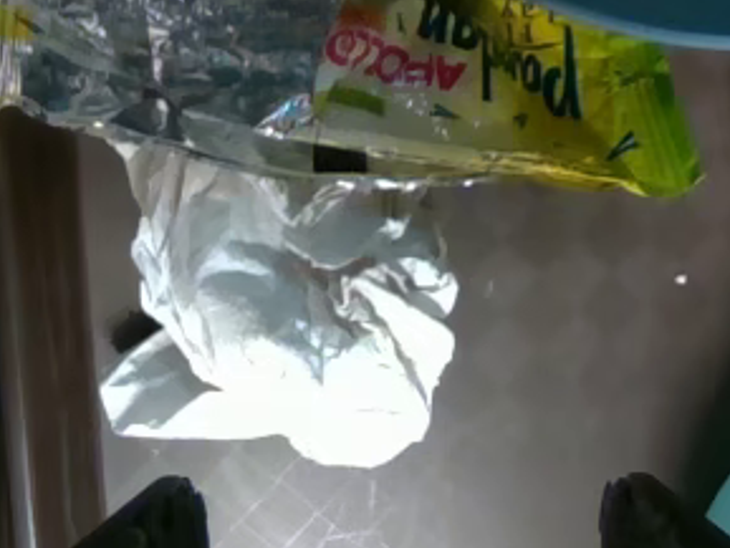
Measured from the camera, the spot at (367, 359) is 14.7 cm away.
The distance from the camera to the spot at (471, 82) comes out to 14.8 cm.
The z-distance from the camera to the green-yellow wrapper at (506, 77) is 15.4 cm.
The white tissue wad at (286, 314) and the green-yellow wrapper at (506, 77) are 6.1 cm apart.
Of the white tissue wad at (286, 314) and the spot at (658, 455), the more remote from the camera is the spot at (658, 455).
